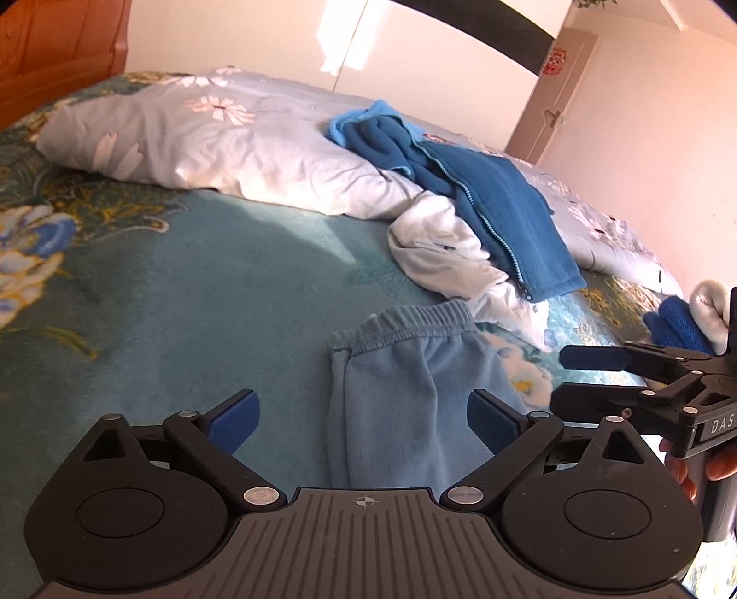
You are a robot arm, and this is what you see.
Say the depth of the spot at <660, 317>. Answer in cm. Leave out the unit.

36.0

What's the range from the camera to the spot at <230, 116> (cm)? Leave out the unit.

41.9

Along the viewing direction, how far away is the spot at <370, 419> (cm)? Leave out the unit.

18.3

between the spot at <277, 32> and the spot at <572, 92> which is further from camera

spot at <572, 92>

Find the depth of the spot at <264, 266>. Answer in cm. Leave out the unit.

28.9

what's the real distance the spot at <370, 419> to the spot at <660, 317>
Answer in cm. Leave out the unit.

46.2

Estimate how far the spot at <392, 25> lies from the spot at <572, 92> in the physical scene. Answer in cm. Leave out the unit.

211.8

